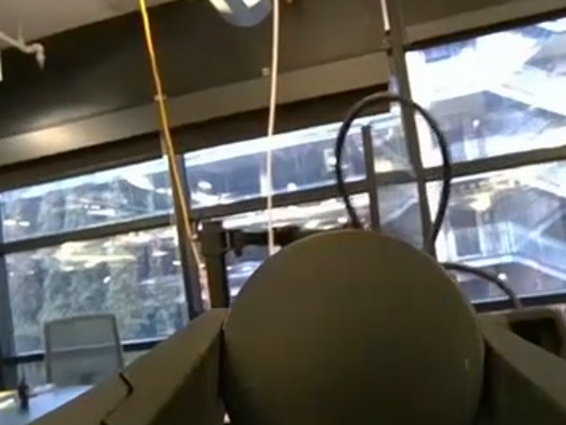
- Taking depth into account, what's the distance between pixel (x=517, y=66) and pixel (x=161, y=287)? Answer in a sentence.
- The 3D distance between pixel (x=517, y=66) and pixel (x=161, y=287) comes to 264 centimeters.
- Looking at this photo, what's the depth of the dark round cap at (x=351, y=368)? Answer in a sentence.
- The distance from the camera to the dark round cap at (x=351, y=368) comes out to 9 centimeters.
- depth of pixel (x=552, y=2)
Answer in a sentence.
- The camera sees pixel (x=552, y=2) at a depth of 295 centimeters.
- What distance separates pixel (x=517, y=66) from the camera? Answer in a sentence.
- Pixel (x=517, y=66) has a depth from the camera of 310 centimeters.
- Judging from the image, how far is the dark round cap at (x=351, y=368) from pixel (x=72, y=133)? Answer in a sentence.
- From the dark round cap at (x=351, y=368) to pixel (x=72, y=133) it is 373 centimeters.
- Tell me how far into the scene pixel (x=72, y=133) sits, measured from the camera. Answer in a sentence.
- From the lens, pixel (x=72, y=133) is about 349 centimeters away.
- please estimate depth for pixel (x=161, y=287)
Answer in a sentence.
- Pixel (x=161, y=287) has a depth from the camera of 350 centimeters.
